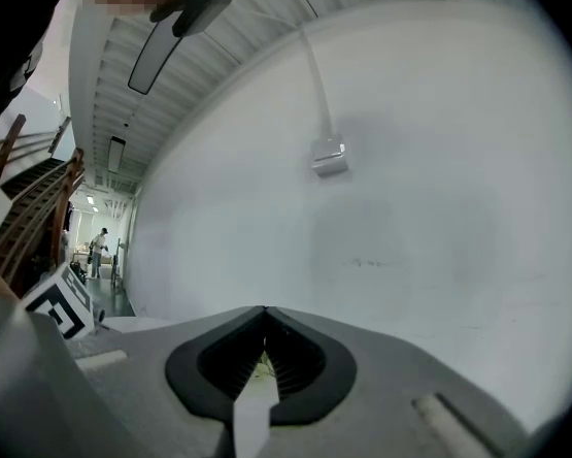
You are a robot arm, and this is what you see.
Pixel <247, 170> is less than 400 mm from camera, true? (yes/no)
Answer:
No
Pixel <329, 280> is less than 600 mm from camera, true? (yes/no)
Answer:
Yes
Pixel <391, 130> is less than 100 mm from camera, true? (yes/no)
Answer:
No
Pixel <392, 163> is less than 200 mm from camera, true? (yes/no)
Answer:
No
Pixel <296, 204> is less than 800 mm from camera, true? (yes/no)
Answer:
Yes
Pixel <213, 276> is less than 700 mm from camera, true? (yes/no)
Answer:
Yes
